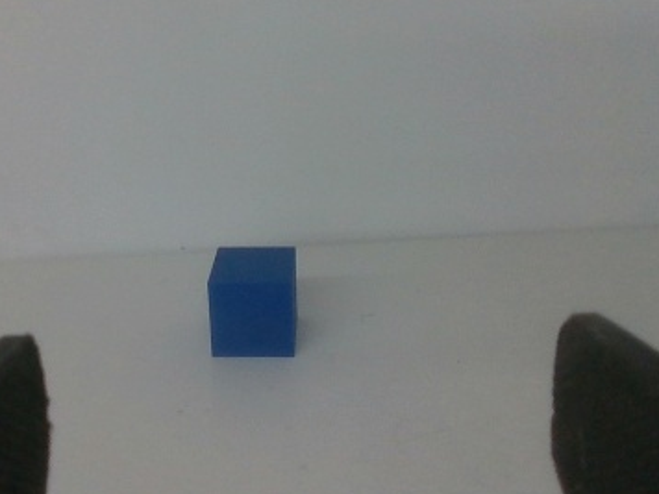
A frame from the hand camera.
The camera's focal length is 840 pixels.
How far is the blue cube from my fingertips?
39.0 cm
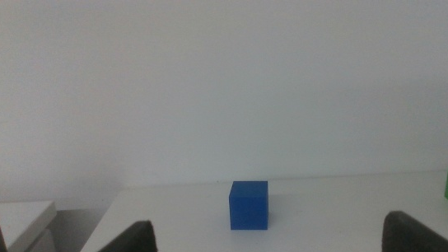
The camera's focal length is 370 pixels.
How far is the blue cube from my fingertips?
38.1 cm
